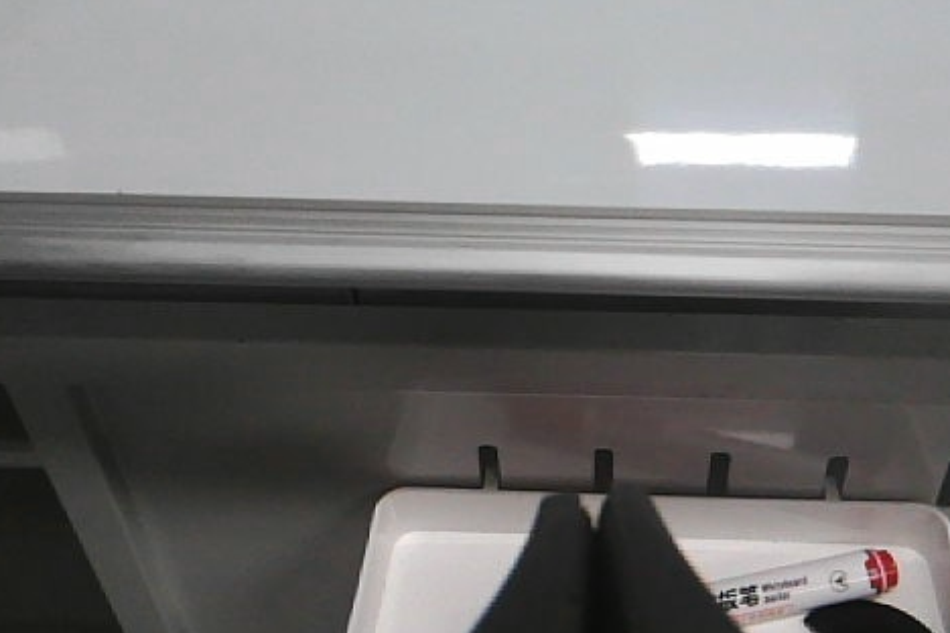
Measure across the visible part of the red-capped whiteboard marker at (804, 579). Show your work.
True span ≈ 1.6 cm
Endpoints: (801, 562), (811, 609)
Apparent span = √((811 − 801)² + (609 − 562)²) = 48 px
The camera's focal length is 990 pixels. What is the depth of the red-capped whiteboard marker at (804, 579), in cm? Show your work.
Distance from the camera = focal length × true span / apparent span = 990 × 1.6 / 48 = 33.0 cm
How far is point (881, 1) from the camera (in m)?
0.24
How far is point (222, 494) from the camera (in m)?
0.36
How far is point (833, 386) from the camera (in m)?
0.32
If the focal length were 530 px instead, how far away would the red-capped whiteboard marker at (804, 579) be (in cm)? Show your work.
Distance from the camera = focal length × true span / apparent span = 530 × 1.6 / 48 = 17.7 cm
